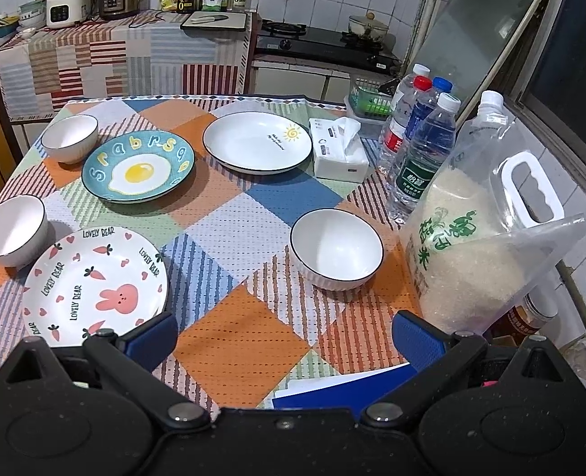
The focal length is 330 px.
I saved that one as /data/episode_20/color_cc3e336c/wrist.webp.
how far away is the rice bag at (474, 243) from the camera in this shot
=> About 13.3 inches
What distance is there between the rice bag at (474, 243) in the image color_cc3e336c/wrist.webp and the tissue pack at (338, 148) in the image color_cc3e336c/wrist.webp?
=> About 12.5 inches
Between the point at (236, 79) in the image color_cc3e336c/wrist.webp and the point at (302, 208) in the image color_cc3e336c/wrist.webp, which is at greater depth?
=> The point at (236, 79) in the image color_cc3e336c/wrist.webp
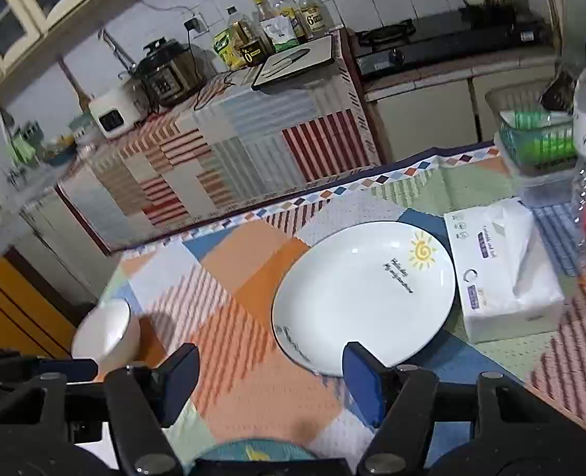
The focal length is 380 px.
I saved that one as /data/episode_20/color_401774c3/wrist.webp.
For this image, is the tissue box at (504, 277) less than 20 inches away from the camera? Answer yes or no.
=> Yes
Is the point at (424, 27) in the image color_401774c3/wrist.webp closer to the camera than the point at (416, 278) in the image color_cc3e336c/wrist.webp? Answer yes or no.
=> No
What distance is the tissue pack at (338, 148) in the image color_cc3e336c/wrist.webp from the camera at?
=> About 22.9 inches
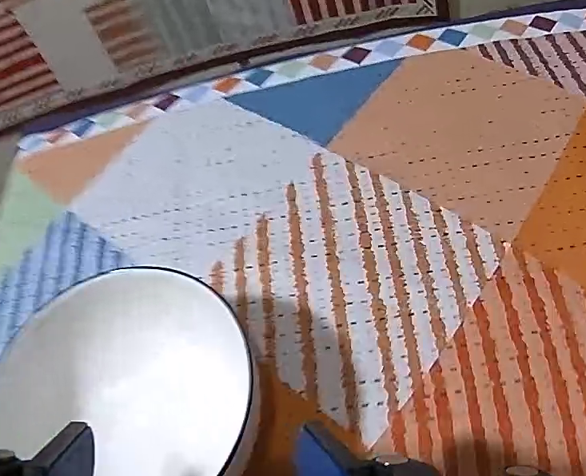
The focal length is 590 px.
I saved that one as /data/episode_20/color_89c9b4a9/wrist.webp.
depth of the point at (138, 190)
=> About 14.2 inches
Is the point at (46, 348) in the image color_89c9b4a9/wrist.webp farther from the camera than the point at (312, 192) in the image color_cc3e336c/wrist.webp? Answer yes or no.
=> No
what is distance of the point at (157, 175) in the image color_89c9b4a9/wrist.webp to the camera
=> About 14.4 inches
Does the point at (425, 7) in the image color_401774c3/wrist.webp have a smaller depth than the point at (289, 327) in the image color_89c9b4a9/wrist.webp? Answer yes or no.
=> No
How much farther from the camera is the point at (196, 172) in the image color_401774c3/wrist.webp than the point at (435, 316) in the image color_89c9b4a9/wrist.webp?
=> 46.6 inches
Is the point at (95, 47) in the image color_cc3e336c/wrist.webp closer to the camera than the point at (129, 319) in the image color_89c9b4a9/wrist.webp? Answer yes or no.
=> No
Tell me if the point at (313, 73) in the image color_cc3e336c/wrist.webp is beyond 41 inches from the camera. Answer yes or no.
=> Yes
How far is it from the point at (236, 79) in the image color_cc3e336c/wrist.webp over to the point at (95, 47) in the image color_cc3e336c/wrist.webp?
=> About 27.2 inches
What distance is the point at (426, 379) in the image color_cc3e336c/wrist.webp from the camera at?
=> About 2.7 inches
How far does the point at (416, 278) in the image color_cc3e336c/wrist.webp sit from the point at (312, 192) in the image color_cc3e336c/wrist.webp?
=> About 9.4 inches
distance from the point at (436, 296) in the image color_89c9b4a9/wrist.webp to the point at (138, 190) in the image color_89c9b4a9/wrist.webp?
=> About 7.6 inches
